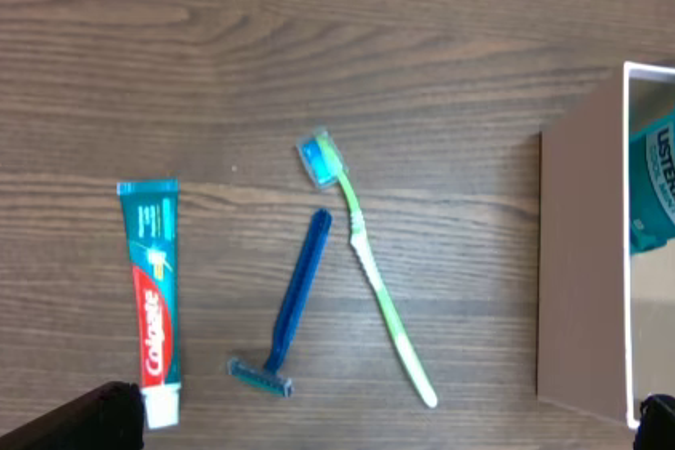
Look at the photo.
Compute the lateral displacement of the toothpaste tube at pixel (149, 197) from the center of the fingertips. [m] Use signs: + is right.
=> -0.145
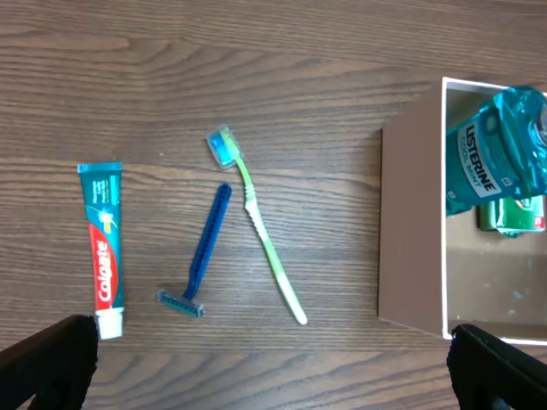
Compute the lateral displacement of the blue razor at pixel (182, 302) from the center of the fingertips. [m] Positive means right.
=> -0.073
